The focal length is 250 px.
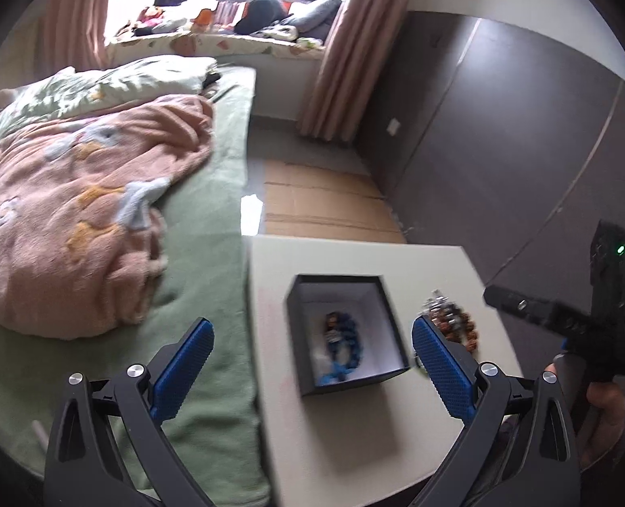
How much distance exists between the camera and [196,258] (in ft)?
0.982

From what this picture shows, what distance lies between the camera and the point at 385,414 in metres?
0.231

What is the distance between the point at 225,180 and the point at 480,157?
913 mm

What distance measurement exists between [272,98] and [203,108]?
1.211m

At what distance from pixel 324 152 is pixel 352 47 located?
767 millimetres

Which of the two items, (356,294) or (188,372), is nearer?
(188,372)

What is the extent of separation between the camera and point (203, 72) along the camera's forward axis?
1.959 ft

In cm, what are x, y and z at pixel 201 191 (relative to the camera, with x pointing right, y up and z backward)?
(-18.9, 10.5, -38.3)

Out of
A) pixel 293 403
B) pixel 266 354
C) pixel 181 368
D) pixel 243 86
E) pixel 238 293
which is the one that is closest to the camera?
pixel 181 368

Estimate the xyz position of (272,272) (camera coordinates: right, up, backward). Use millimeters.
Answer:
(-52, -25, -318)

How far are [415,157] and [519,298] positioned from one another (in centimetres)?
118.4

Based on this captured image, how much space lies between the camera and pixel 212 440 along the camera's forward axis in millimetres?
171

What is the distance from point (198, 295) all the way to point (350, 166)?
1.501 meters

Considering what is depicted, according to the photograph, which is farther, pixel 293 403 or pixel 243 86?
pixel 243 86

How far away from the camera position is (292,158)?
1.426 metres

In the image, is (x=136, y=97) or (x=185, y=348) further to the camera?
(x=136, y=97)

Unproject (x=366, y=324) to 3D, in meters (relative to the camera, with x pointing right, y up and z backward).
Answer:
(0.068, -0.089, -0.296)

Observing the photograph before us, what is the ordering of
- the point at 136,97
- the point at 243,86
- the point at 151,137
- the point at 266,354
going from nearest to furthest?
the point at 266,354, the point at 151,137, the point at 136,97, the point at 243,86

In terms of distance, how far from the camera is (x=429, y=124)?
1.015 m

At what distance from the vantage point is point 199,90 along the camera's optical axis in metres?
0.578

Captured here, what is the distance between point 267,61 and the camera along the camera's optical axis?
4.048 feet

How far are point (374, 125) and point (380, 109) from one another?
12.1cm

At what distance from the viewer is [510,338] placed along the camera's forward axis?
0.597m
